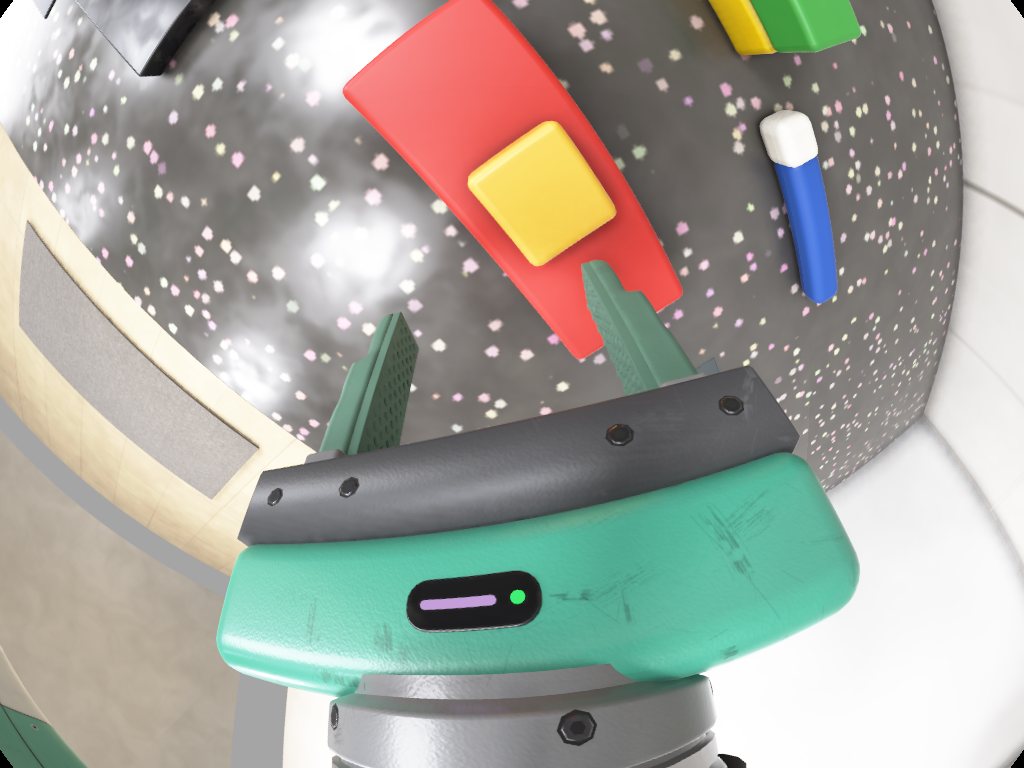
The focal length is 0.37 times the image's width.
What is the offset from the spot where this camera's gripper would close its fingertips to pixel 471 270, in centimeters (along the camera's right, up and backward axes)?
(-1.8, 3.8, -7.2)

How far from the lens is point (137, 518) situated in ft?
6.566

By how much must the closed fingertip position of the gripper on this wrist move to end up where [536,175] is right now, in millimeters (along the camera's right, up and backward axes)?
(16, 51, 16)

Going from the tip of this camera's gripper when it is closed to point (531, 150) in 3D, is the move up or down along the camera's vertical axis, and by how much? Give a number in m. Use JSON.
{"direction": "up", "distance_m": 0.059}

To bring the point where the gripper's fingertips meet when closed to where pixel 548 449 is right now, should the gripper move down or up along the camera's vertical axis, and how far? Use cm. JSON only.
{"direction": "down", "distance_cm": 4.2}

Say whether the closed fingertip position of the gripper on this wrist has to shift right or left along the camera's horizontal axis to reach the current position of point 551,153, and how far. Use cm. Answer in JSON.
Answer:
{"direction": "right", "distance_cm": 2.2}

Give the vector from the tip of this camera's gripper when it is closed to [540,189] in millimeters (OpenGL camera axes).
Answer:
(18, 46, 13)

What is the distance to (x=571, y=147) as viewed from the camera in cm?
12.7

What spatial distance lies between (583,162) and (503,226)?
42mm

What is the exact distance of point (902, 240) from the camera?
0.211 metres

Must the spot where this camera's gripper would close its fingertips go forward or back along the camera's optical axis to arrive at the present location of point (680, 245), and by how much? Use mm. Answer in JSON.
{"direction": "forward", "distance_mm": 70}

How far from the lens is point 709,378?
0.064 metres

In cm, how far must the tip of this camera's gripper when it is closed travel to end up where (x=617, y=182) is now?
8.2

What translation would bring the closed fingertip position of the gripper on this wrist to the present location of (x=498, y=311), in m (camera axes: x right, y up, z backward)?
(-0.002, 0.016, -0.092)

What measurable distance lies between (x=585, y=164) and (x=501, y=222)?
42 millimetres

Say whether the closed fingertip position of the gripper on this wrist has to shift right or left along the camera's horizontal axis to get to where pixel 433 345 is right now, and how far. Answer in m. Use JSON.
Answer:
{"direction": "left", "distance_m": 0.046}

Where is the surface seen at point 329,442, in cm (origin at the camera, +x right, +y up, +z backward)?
(-5.1, -1.6, -9.7)

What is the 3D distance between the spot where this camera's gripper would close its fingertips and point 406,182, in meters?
0.101

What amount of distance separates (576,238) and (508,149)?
0.155 feet

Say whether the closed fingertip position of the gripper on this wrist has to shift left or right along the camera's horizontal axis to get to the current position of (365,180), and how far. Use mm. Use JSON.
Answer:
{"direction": "left", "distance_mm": 75}
